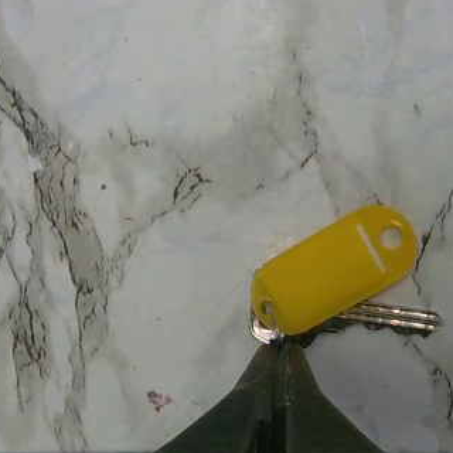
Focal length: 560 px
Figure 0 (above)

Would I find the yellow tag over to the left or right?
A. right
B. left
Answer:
A
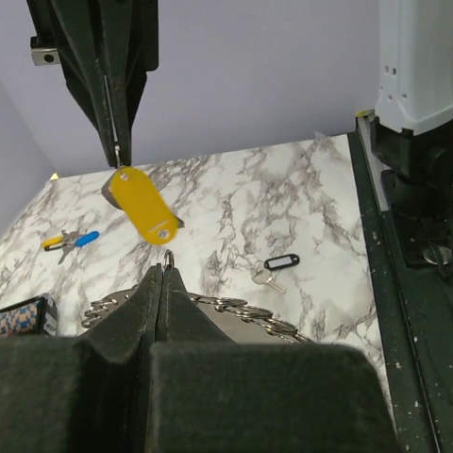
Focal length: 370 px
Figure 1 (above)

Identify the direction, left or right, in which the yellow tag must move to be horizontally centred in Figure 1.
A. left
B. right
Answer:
B
